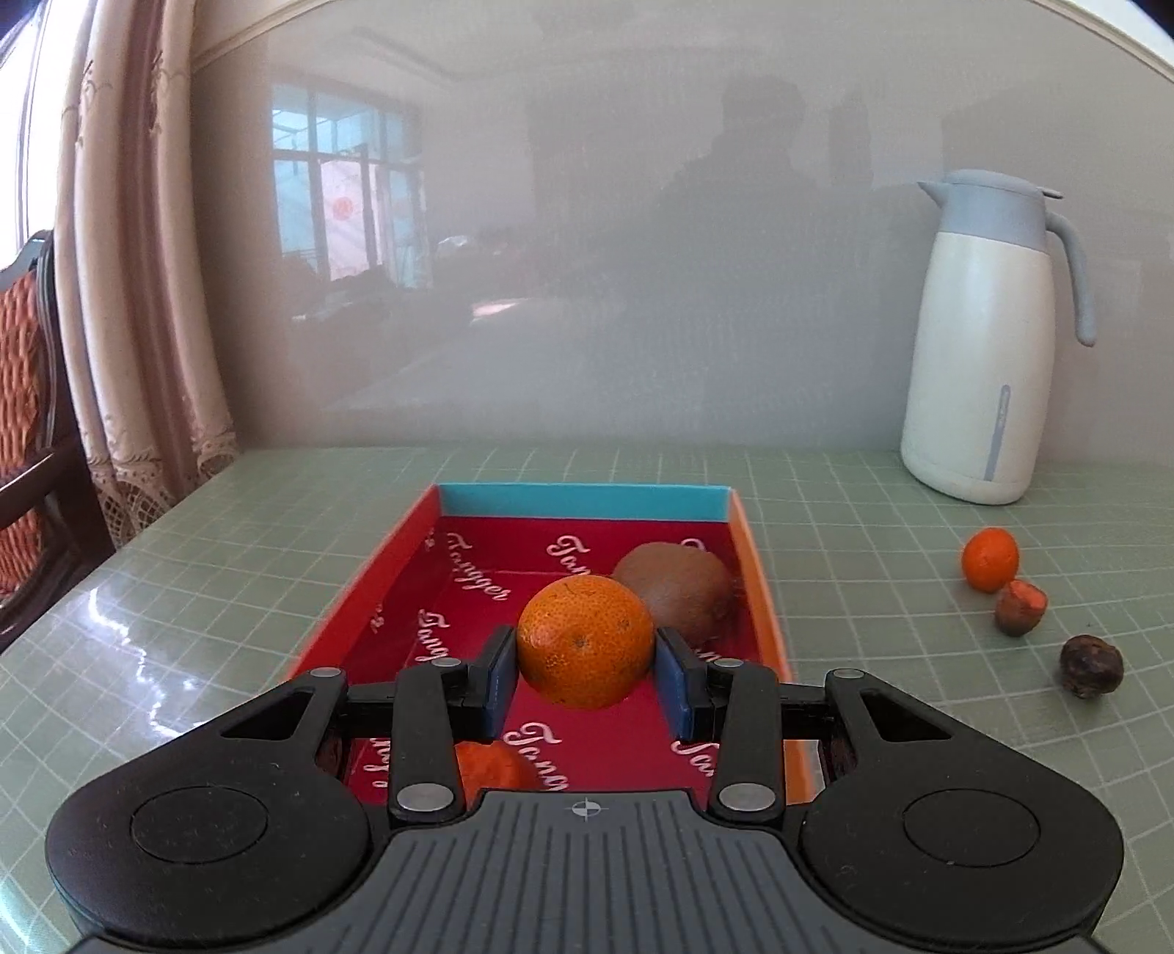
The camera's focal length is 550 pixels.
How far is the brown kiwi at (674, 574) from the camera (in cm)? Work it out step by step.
Real span ≈ 5.5 cm
Edges: (646, 543), (725, 631)
Apparent span = √((725 - 646)² + (631 - 543)²) = 118 px
Distance from the camera = focal length × real span / apparent span = 550 × 5.5 / 118 = 25.6 cm
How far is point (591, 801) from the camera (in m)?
0.060
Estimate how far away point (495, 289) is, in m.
0.480
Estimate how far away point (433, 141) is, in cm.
42.1
